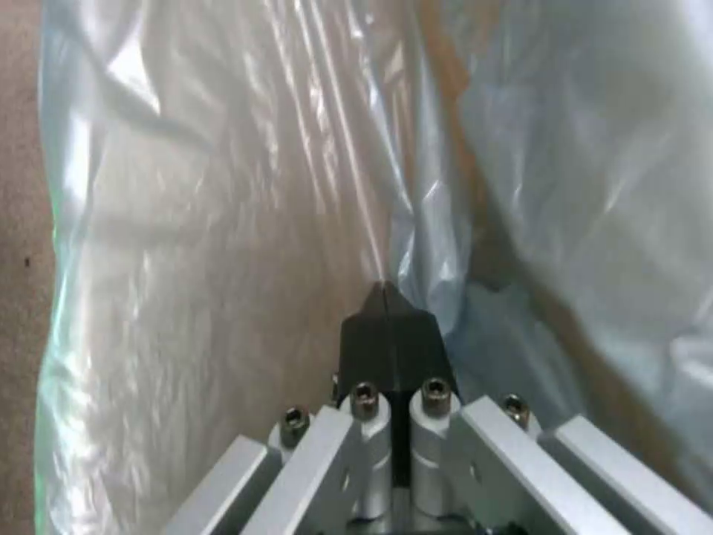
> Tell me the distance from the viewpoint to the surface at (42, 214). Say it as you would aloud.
thirty-five centimetres
